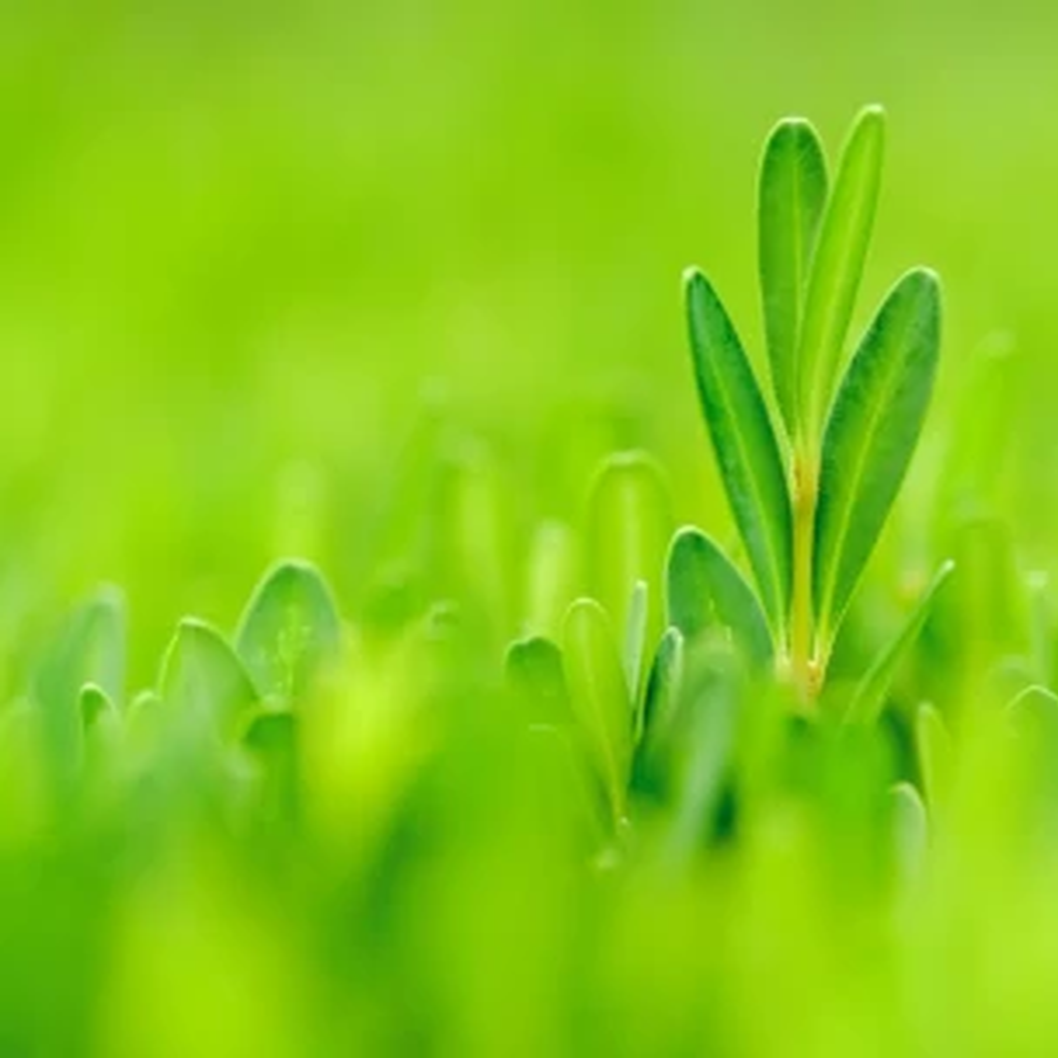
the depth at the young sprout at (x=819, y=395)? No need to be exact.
0.24 meters
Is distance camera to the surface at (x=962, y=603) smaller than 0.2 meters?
No
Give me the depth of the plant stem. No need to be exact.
0.24 meters
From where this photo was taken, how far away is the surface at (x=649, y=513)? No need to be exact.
0.26 meters
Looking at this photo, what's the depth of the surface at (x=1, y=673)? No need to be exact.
0.27 meters
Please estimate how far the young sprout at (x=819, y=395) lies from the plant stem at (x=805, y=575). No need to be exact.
0.01 meters
